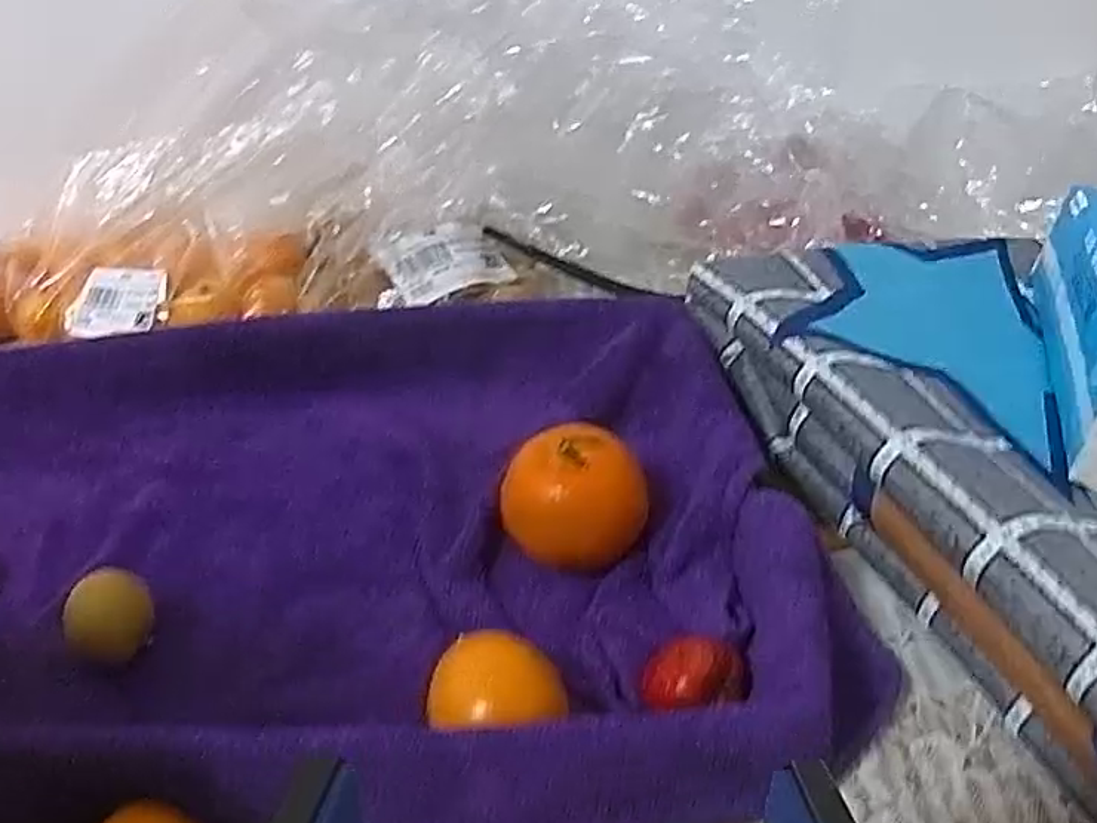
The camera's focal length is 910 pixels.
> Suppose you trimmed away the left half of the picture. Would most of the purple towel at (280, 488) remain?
no
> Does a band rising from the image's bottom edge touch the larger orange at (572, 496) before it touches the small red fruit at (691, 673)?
no
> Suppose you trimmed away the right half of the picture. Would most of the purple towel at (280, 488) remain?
yes
